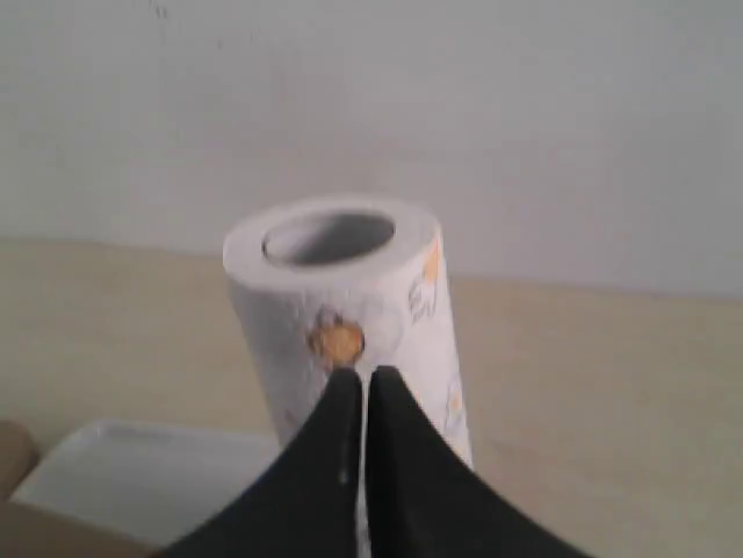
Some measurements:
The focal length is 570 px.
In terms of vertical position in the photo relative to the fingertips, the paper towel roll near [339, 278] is further up.
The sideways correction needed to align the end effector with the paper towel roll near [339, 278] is 8 mm left.
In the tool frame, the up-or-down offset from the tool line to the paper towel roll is 2 mm up.
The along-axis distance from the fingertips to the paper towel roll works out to 64 mm.
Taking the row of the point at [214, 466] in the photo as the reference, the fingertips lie above it.
